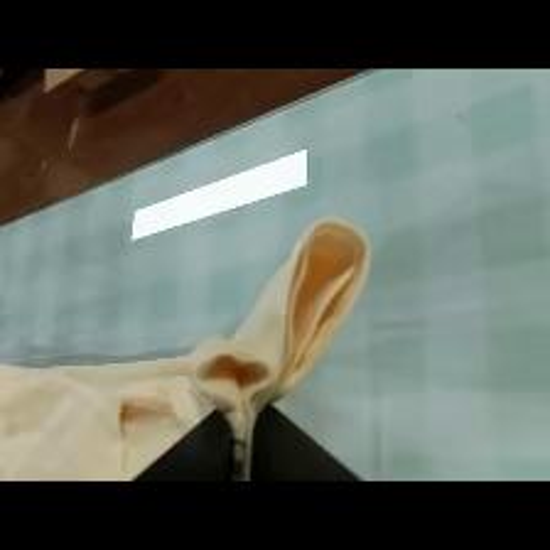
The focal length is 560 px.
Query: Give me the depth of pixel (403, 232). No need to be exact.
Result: approximately 39 centimeters
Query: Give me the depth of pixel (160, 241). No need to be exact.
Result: approximately 54 centimeters
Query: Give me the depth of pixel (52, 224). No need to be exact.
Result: approximately 68 centimeters
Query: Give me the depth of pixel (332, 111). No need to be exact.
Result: approximately 45 centimeters
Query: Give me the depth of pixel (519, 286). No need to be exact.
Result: approximately 33 centimeters
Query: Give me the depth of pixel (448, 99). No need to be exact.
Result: approximately 39 centimeters
